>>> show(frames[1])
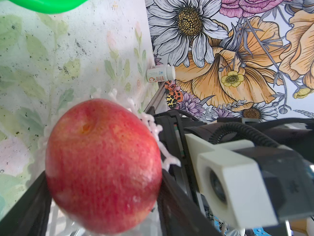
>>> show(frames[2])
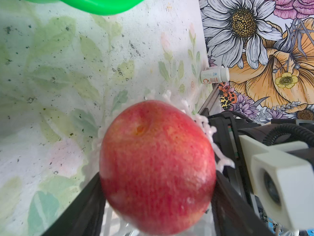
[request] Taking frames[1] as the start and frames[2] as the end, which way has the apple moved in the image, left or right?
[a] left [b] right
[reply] b
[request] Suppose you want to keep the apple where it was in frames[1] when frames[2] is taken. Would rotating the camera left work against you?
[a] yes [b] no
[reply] a
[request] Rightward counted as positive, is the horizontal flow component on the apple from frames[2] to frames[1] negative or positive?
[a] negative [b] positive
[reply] a
